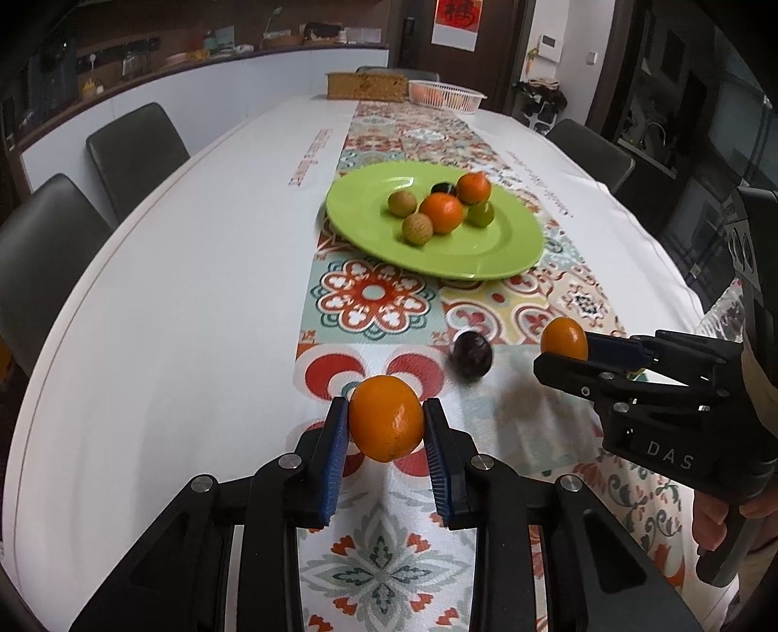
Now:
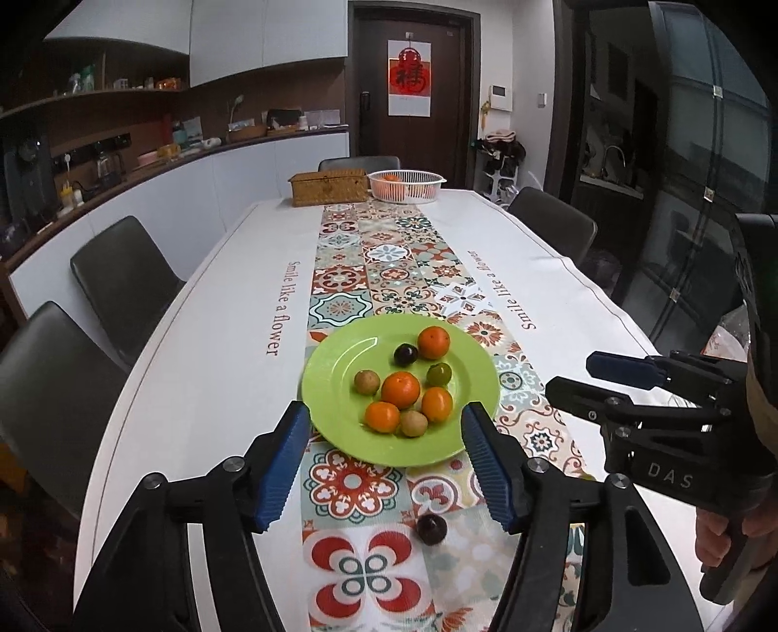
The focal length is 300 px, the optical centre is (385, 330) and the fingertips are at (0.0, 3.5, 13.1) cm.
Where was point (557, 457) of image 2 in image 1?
[603, 325]
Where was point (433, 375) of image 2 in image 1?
[474, 211]
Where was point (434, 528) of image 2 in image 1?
[477, 351]
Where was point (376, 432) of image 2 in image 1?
[409, 244]
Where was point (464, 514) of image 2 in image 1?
[509, 351]
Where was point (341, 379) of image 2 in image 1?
[371, 203]
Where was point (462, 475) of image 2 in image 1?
[505, 309]
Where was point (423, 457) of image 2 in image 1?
[465, 271]
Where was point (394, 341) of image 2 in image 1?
[430, 182]
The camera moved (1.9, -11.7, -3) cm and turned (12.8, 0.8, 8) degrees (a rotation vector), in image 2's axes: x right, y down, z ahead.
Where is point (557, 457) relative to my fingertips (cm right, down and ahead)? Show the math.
In image 1: (603, 325)
Lens distortion: too large to triangulate
Depth by eye ≈ 25.8 cm
Right of the camera ≈ 18.2 cm
Down from the camera ≈ 13.5 cm
From the fingertips = (right, down, depth) − fingertips = (18.2, 13.5, 25.8) − (0.0, 3.5, 13.1) = (18.2, 10.0, 12.7) cm
If I closed now, would that point be between the fingertips? no
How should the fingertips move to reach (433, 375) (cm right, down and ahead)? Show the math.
In image 1: (474, 211)
Lens distortion: too large to triangulate
Depth by eye ≈ 32.3 cm
Right of the camera = (x − centre x) × depth ÷ focal length = (433 − 385) × 32.3 ÷ 300 = 5.2 cm
Down from the camera = (y − centre y) × depth ÷ focal length = (375 − 330) × 32.3 ÷ 300 = 4.8 cm
From the fingertips = (right, down, depth) − fingertips = (5.2, 4.8, 32.3) − (0.0, 3.5, 13.1) = (5.2, 1.3, 19.2) cm
If I closed now, would that point be between the fingertips? no
